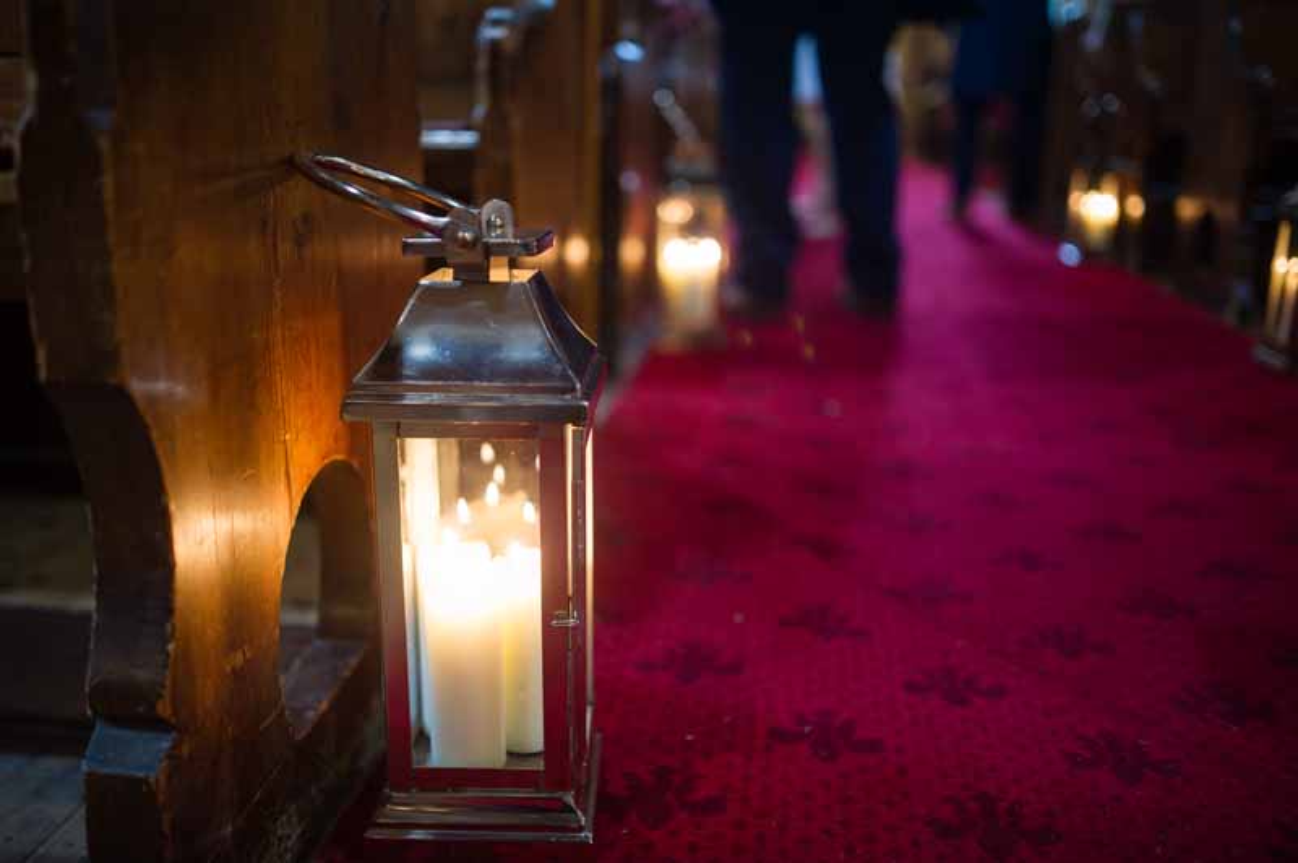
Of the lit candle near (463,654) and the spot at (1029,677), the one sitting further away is the spot at (1029,677).
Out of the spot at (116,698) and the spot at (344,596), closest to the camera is the spot at (116,698).
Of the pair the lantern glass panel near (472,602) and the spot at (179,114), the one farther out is the lantern glass panel near (472,602).
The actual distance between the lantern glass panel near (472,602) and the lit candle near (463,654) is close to 3.8 cm.
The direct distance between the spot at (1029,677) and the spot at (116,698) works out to 69.9 cm.
